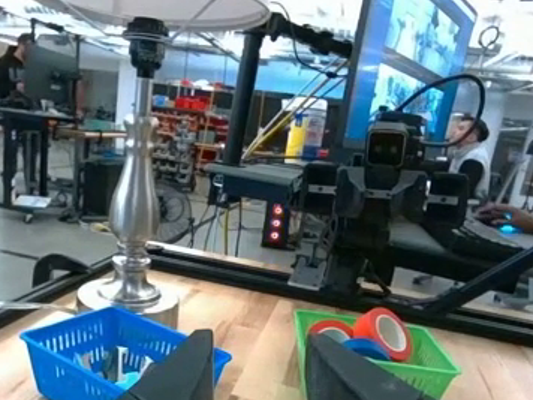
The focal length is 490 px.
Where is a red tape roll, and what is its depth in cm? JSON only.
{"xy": [381, 325], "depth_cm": 52.7}
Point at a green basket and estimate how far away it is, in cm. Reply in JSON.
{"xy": [430, 370], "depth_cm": 44.2}
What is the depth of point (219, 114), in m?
3.707
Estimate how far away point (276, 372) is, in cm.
48.0
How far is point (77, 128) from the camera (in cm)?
368.2
